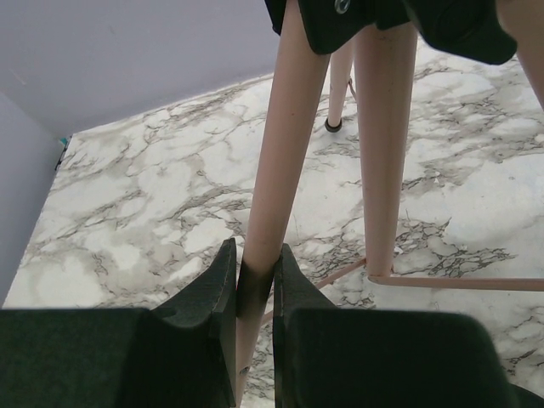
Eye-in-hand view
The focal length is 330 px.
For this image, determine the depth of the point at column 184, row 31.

~18.1 inches

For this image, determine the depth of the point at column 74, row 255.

~16.2 inches

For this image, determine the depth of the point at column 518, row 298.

~10.2 inches

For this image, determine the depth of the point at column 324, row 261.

~12.6 inches

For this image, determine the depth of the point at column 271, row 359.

~11.2 inches

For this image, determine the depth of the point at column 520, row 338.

~9.7 inches

